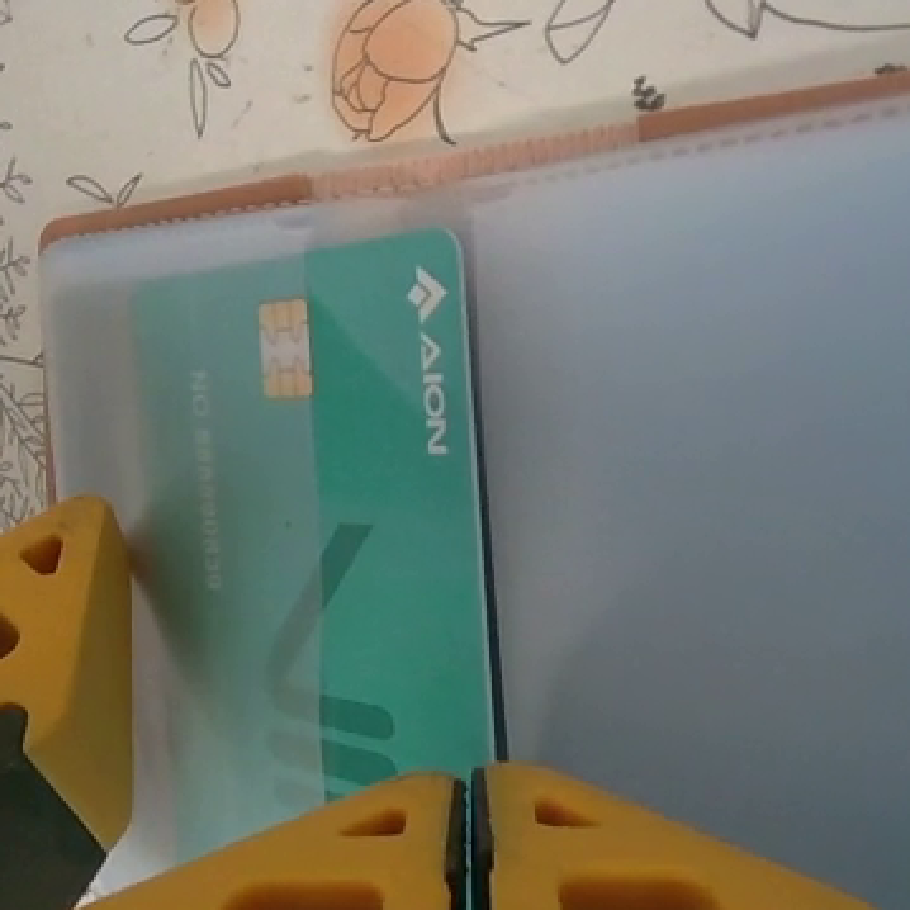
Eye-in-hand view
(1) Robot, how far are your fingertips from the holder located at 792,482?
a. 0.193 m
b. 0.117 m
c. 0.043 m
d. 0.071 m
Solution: c
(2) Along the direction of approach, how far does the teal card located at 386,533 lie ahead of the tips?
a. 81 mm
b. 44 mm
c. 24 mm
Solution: c
